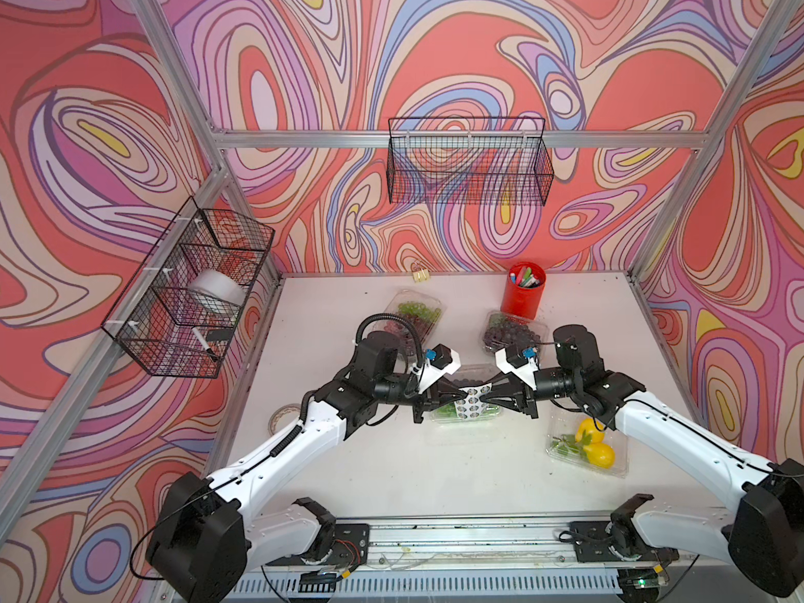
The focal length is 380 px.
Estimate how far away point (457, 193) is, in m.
1.068
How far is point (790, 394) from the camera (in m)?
0.711
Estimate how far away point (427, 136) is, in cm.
89.3
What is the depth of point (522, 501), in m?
0.814
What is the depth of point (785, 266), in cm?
72.5
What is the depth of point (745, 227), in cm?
82.0
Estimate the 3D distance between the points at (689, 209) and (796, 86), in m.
0.338
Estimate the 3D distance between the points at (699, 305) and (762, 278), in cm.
19.5
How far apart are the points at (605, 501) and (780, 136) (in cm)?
81.3
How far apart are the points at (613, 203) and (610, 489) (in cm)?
75.9
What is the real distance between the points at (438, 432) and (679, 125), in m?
0.940
